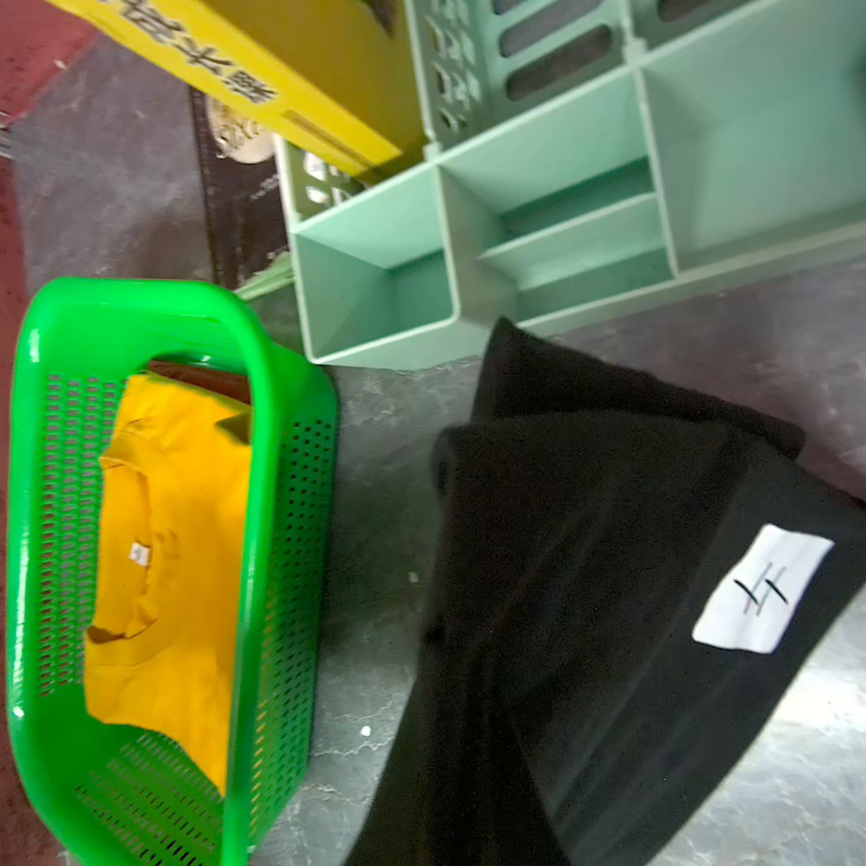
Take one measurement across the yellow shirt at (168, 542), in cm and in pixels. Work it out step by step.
True span ≈ 26.7 cm
Edges: (153, 730), (181, 383)
Apparent span = √((181 − 153)² + (730 − 383)²) = 348 px
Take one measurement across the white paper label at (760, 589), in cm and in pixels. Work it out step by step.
True span ≈ 4.7 cm
Edges: (728, 648), (793, 532)
Apparent span = √((793 − 728)² + (648 − 532)²) = 133 px
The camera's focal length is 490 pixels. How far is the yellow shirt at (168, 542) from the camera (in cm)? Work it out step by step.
Depth = focal length × true span / apparent span = 490 × 26.7 / 348 = 37.6 cm
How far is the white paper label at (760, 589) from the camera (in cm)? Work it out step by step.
Depth = focal length × true span / apparent span = 490 × 4.7 / 133 = 17.3 cm
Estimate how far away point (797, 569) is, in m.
0.185
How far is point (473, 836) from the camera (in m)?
0.062
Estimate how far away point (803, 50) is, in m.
0.166
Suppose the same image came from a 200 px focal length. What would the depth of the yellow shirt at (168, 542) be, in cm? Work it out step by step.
Depth = focal length × true span / apparent span = 200 × 26.7 / 348 = 15.3 cm
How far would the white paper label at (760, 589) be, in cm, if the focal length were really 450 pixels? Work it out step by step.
Depth = focal length × true span / apparent span = 450 × 4.7 / 133 = 15.9 cm
